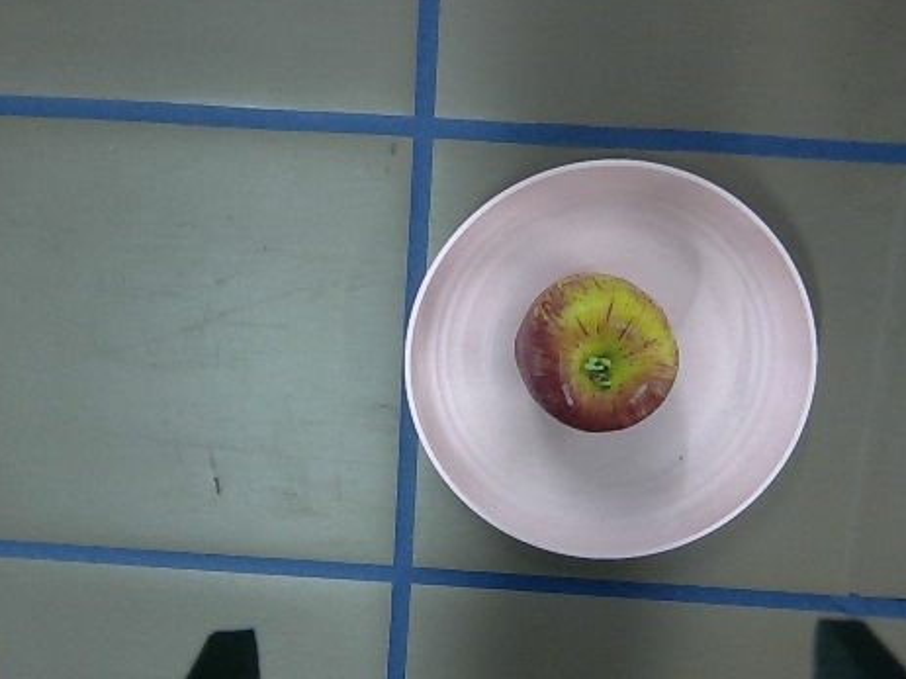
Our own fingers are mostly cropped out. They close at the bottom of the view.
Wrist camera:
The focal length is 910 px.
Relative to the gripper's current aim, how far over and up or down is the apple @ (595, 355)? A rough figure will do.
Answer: 5 cm right, 2 cm up
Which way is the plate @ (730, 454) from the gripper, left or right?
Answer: right
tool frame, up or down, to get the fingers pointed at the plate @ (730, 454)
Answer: down
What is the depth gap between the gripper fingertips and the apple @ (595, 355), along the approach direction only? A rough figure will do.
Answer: about 24 cm
